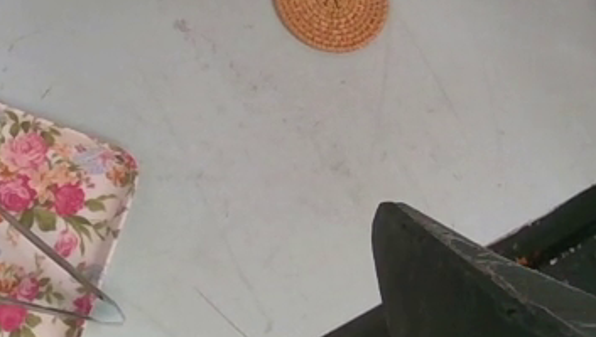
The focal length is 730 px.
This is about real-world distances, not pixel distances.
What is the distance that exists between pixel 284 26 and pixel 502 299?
1.722 ft

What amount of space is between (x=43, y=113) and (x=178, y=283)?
0.167 metres

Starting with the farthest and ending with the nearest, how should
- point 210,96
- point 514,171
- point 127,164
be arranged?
1. point 514,171
2. point 210,96
3. point 127,164

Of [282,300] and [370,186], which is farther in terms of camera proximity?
[370,186]

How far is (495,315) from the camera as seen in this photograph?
98 millimetres

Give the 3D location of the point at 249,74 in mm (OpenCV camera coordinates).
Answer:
(-41, -76, 586)

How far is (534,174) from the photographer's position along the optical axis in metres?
0.629

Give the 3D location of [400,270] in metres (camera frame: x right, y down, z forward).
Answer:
(0.018, 0.018, 0.137)

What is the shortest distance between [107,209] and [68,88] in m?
0.102

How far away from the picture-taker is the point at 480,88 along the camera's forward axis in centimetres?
63.6

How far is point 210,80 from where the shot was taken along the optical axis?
577 mm

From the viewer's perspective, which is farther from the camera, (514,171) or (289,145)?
(514,171)

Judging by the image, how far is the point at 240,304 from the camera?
543mm

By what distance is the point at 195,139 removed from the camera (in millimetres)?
563

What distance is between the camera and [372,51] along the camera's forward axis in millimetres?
619

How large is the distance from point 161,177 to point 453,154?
23.7cm

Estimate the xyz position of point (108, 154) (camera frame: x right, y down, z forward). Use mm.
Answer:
(-144, -11, 537)

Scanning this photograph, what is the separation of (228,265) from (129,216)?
0.273 ft

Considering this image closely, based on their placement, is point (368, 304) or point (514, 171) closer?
point (368, 304)

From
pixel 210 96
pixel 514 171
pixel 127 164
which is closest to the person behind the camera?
pixel 127 164

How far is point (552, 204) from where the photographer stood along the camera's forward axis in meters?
0.627

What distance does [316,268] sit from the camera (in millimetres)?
565

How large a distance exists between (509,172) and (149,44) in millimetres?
309
